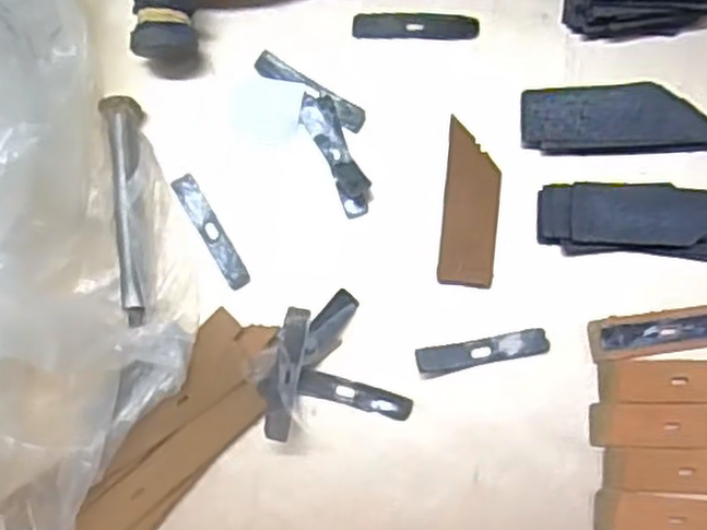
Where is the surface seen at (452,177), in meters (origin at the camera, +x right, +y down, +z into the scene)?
(0.041, -0.036, 0.340)

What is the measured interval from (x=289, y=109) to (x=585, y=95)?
0.399ft

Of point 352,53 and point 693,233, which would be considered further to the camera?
point 352,53

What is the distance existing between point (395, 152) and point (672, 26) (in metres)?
0.12

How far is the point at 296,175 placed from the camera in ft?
1.14

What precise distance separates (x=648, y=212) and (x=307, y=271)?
0.451 feet

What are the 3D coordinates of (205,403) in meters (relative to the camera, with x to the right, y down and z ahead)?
(-0.059, 0.056, 0.328)

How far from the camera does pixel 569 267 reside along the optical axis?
1.087 ft

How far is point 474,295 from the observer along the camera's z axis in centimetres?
33.2

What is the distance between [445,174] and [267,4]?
0.360ft

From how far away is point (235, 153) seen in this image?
35.2 centimetres

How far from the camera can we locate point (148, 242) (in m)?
0.34

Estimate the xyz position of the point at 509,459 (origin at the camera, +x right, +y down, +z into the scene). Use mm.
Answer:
(61, 76, 319)

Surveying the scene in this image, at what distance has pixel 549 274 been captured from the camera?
0.33m

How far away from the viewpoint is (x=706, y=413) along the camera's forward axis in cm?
31.4

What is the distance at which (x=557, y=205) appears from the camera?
331 mm

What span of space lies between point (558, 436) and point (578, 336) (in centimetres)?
4.0

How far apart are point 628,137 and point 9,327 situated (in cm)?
24.3

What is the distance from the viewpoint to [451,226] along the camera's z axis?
0.34m
